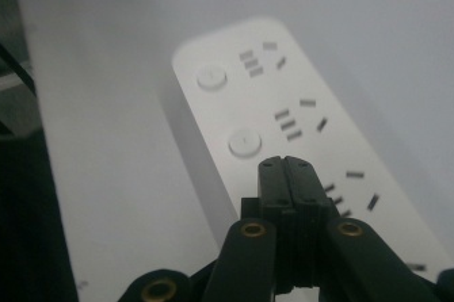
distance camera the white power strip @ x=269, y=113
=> 142 mm.
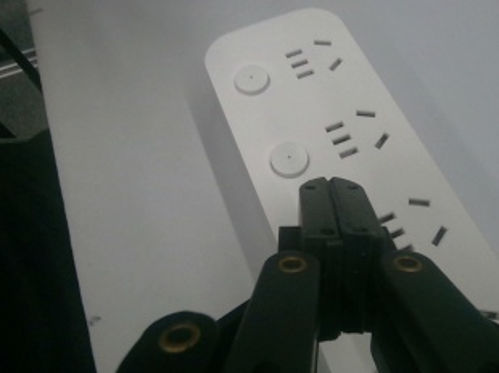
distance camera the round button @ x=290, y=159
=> 134 mm.
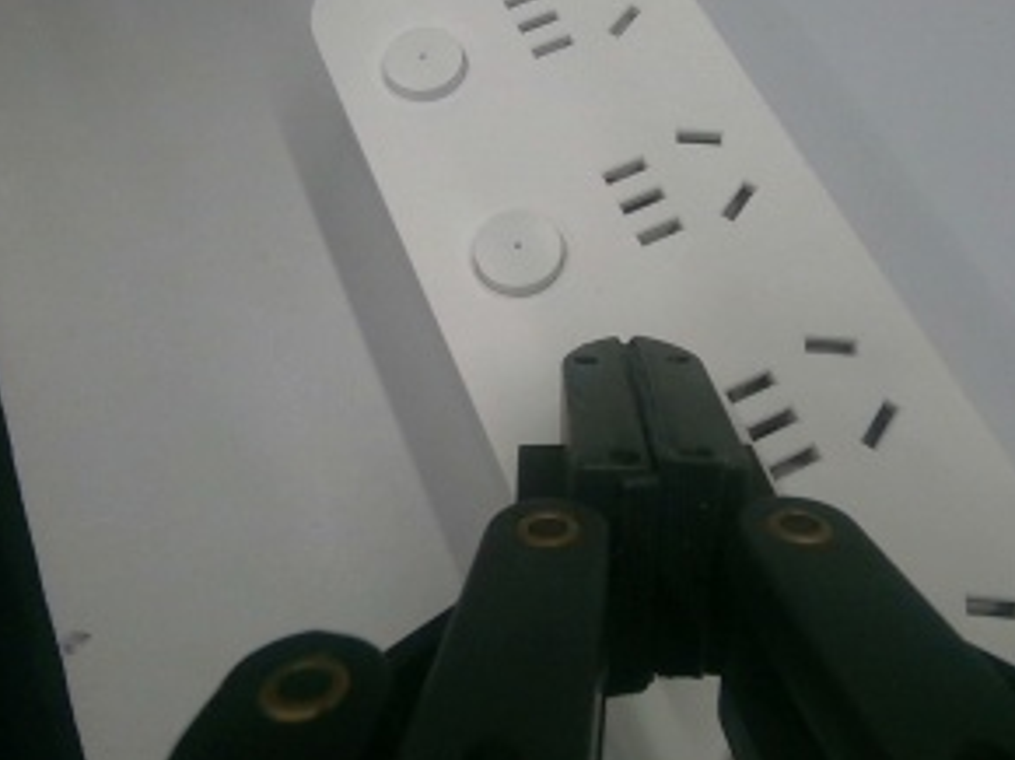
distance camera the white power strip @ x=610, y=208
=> 126 mm.
